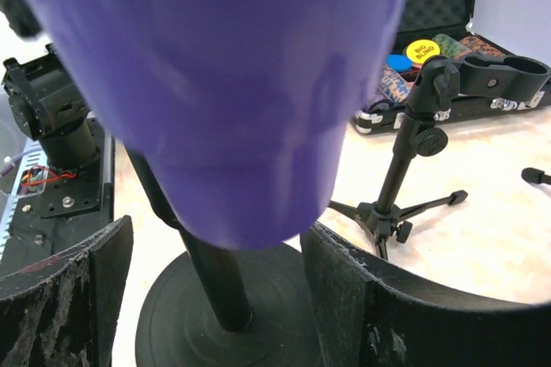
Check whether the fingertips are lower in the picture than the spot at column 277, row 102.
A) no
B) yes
B

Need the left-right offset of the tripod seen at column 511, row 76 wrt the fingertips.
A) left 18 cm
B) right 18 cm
B

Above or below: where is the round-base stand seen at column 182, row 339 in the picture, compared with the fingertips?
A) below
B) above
A

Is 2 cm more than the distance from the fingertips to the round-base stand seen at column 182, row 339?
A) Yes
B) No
B

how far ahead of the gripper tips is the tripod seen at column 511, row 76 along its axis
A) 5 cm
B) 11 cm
B

